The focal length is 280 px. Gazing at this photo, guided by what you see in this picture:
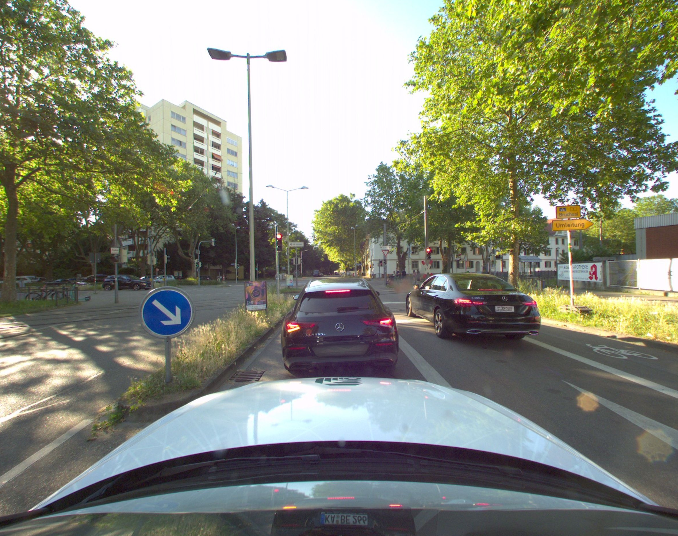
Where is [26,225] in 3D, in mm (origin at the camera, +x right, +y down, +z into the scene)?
(-18854, -2520, 16484)

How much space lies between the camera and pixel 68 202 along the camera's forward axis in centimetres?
1794

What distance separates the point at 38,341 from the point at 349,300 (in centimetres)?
834

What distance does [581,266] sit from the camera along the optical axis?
66.4 ft

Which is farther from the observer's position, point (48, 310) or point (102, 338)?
point (48, 310)

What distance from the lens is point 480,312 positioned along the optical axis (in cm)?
533

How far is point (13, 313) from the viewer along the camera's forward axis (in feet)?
39.2

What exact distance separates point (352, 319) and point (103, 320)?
1079 centimetres

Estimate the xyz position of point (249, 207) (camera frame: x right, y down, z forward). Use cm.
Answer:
(-273, -182, 844)

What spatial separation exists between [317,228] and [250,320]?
60.5 metres

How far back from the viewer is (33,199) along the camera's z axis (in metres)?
16.7

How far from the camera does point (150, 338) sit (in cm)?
703

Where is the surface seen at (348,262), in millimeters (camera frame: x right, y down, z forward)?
(1964, -1106, 63523)

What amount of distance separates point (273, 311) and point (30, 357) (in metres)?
5.47

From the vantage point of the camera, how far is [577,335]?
655 cm

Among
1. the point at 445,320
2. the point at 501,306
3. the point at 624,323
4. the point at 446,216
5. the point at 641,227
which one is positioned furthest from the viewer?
the point at 446,216

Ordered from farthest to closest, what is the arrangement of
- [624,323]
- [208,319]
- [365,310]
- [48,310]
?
1. [48,310]
2. [208,319]
3. [624,323]
4. [365,310]

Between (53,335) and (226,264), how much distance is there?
5208 centimetres

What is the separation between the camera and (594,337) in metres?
6.34

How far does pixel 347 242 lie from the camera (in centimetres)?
6310

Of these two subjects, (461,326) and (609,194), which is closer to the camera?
(461,326)

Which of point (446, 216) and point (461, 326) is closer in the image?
point (461, 326)

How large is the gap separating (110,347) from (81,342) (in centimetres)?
127
